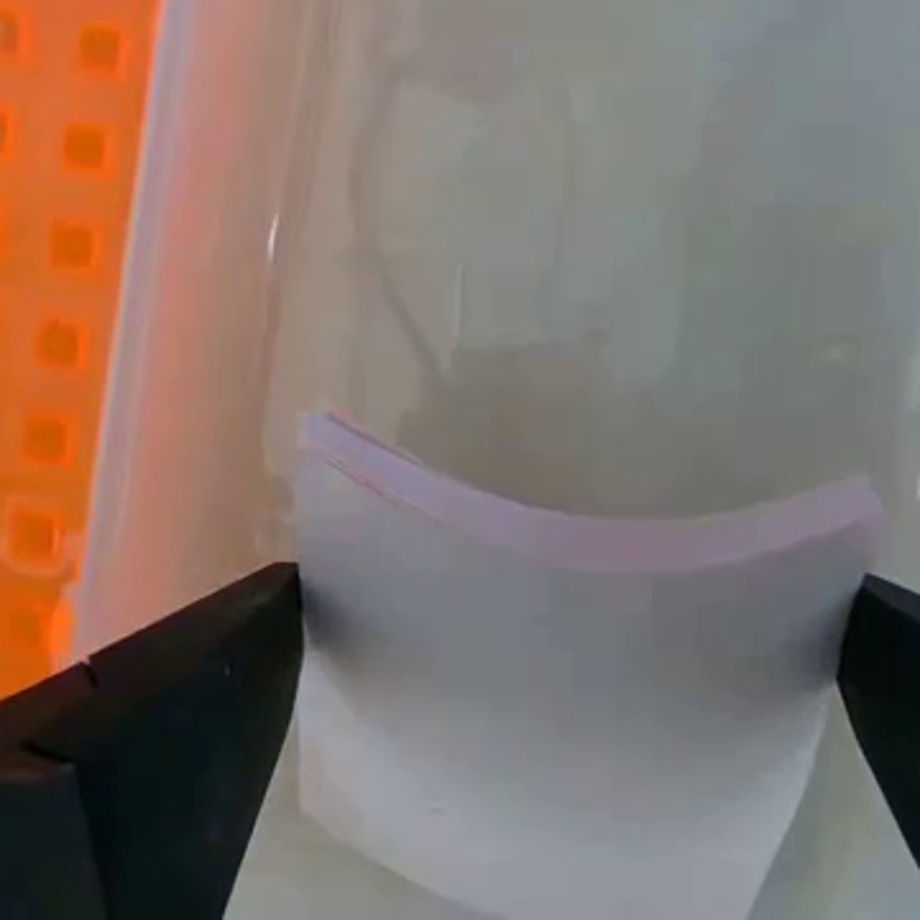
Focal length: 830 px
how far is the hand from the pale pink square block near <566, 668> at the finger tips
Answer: 13 mm
